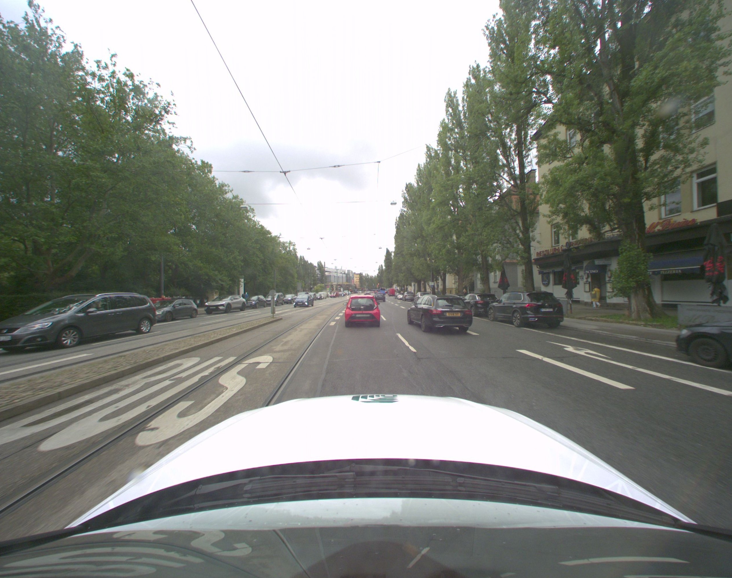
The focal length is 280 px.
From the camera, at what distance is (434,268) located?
151 ft

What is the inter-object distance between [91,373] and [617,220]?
737 inches

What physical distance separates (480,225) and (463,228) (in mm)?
9554

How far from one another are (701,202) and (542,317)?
1691 cm

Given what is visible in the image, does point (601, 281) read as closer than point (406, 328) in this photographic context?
No

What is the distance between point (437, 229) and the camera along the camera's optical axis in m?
31.2

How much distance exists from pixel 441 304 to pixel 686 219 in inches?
644

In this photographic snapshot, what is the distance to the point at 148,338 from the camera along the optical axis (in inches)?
403

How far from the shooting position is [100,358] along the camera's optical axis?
708 cm

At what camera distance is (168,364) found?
6.25 metres

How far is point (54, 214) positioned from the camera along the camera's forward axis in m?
15.9

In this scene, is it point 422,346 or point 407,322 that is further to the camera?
point 407,322

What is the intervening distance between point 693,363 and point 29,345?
17.0m

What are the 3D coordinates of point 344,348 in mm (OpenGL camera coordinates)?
(-600, -1635, -7818)

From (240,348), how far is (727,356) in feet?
36.3

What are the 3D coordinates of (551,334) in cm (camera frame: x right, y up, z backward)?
(685, -167, -1021)

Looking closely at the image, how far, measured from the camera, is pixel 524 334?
10.4 metres

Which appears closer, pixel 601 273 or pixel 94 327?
pixel 94 327

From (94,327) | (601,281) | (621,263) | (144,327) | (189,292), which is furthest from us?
(189,292)

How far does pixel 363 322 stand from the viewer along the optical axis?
12.4m

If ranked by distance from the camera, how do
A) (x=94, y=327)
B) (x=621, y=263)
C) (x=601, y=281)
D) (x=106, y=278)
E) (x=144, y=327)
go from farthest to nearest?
1. (x=106, y=278)
2. (x=601, y=281)
3. (x=621, y=263)
4. (x=144, y=327)
5. (x=94, y=327)

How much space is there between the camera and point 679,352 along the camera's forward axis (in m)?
6.23

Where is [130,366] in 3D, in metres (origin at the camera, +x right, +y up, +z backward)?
(-4.69, -1.52, -5.66)
